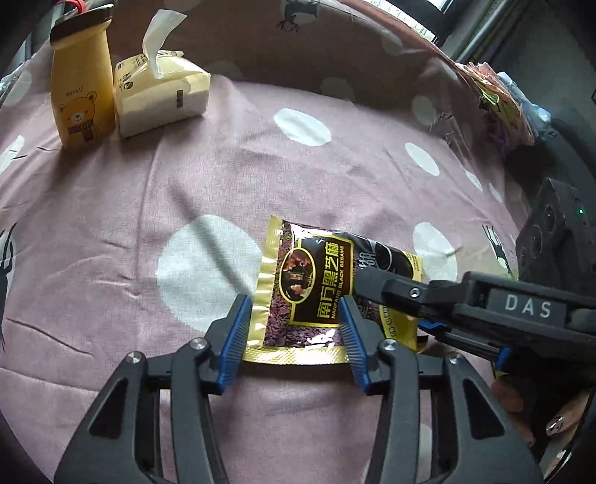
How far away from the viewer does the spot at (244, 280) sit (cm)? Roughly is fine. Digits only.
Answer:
13
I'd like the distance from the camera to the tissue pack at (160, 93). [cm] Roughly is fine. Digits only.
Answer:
14
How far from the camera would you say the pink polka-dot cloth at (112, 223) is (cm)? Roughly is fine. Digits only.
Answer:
11
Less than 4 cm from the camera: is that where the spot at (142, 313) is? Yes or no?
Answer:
No
